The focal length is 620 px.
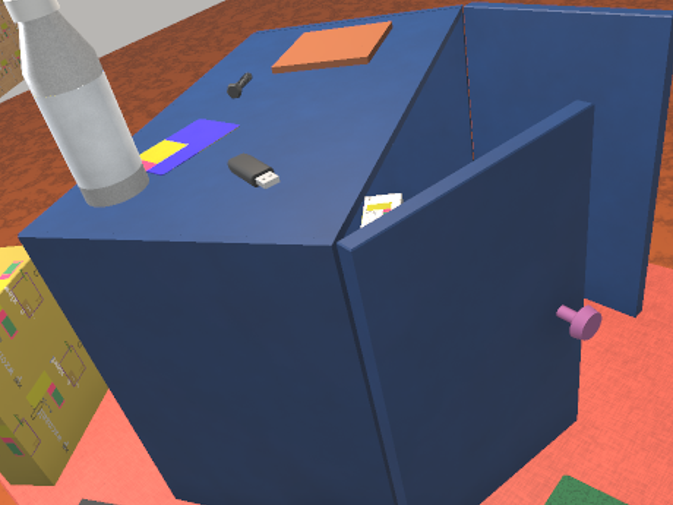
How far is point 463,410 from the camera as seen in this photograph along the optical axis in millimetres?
472

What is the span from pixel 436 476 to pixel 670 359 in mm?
314

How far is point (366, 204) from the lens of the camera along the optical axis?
678 mm

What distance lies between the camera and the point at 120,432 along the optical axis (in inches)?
27.83

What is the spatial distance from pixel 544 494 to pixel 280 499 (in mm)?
235

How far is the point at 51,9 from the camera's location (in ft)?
1.272

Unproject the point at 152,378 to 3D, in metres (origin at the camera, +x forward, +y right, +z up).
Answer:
(0.491, -0.148, -0.101)

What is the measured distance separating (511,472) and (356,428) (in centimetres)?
20.1

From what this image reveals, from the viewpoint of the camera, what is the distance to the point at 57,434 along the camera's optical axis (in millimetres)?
671

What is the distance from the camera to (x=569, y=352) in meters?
0.539

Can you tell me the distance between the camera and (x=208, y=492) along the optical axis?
0.583m

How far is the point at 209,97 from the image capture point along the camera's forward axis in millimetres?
594

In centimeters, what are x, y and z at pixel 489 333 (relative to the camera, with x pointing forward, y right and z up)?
(45.3, 11.0, -5.8)

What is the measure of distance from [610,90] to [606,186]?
0.100m
